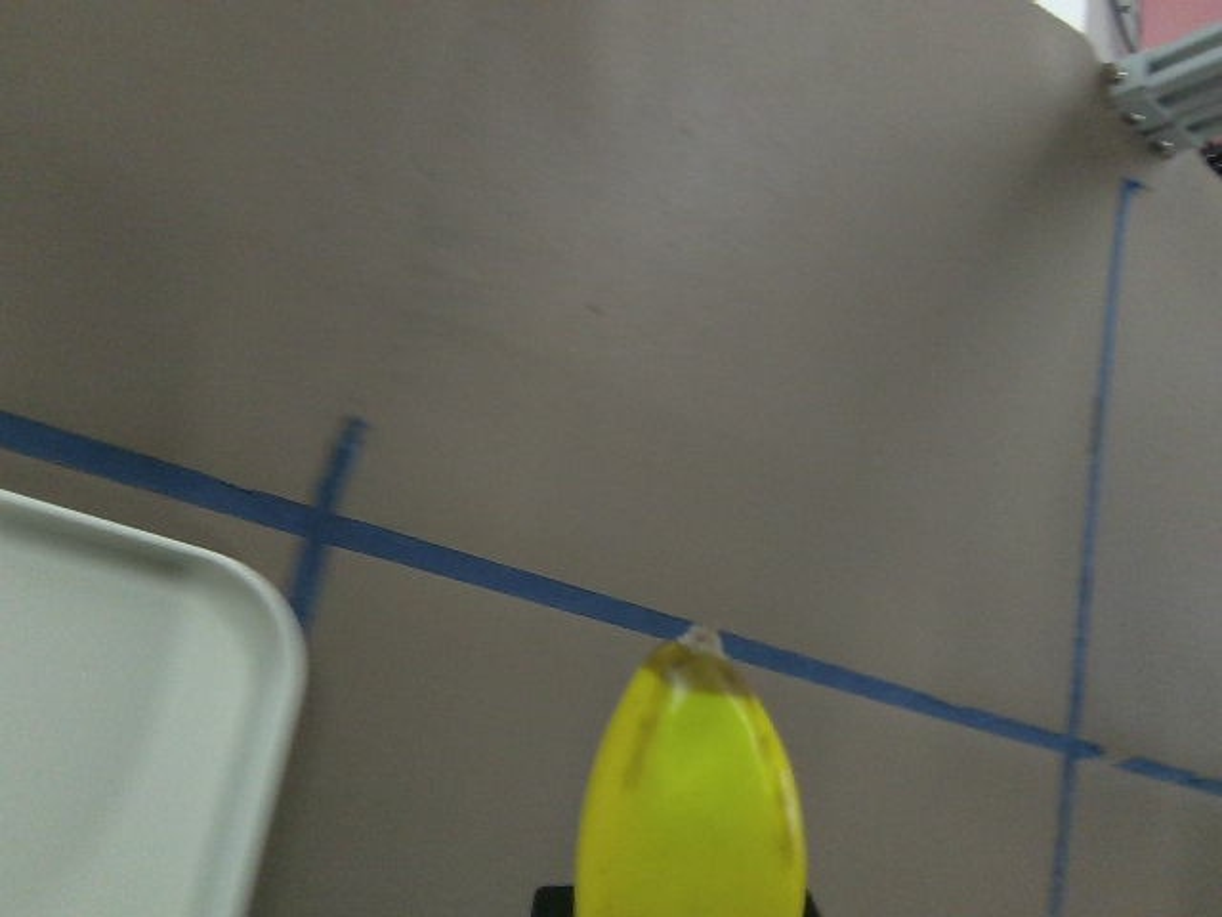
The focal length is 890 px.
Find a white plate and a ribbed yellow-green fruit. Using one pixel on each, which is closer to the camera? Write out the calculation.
White plate: pixel (155, 660), depth ≈ 25.2 cm
Ribbed yellow-green fruit: pixel (690, 812), depth ≈ 13.6 cm
Comparison: 13.6 < 25.2
Answer: ribbed yellow-green fruit
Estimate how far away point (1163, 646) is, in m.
0.48
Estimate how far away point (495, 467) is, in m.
0.31
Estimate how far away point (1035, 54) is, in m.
0.47
